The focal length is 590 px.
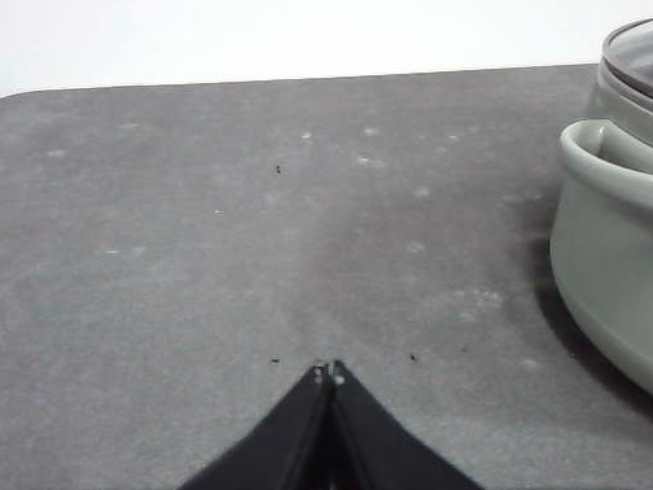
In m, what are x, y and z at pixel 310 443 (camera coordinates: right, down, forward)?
(-0.003, 0.032, 0.094)

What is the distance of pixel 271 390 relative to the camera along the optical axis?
0.958ft

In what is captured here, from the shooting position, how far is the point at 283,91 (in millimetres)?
729

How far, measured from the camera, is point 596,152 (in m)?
0.256

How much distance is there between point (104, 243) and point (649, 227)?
0.343 metres

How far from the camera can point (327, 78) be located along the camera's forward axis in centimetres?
77.4

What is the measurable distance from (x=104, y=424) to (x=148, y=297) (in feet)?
0.333

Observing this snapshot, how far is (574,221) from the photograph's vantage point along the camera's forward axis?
285 mm

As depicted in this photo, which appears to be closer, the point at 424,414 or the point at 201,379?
the point at 424,414

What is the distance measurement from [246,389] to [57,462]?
0.292 feet

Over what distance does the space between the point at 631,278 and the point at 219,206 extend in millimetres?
309

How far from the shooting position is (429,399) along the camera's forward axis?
0.930ft

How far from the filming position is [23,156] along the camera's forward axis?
1.861 feet

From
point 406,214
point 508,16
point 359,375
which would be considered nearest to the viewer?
point 359,375

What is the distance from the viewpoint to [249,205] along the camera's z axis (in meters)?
0.468

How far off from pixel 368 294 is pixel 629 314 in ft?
0.488

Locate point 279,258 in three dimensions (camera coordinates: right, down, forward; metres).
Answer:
(-0.032, 0.009, 0.399)

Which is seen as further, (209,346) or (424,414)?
(209,346)

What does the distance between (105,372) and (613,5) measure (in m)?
0.748

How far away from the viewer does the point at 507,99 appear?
671 mm

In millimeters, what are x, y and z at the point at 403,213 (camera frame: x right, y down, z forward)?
(59, -24, 450)

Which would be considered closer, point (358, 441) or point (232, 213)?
point (358, 441)

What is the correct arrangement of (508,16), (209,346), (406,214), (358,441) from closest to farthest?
1. (358,441)
2. (209,346)
3. (406,214)
4. (508,16)
